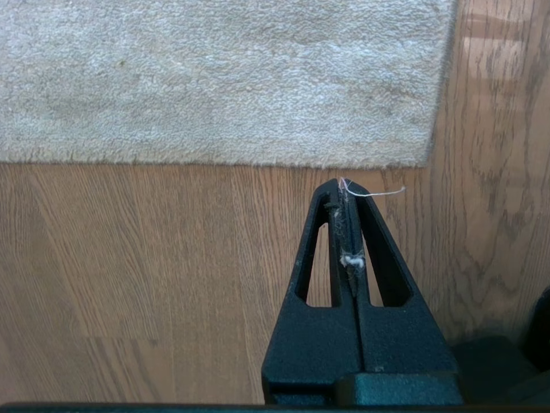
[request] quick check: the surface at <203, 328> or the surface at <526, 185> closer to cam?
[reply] The surface at <526, 185>.
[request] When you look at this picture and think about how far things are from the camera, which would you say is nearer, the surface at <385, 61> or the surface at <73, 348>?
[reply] The surface at <385, 61>.
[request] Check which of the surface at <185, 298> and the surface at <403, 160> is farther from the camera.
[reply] The surface at <185, 298>.
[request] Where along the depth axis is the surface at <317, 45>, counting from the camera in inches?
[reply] Approx. 15.0 inches.
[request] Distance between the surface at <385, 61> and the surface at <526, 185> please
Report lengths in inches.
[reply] Approx. 9.1 inches.
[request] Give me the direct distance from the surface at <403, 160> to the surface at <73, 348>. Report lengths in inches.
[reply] Approx. 23.3 inches.
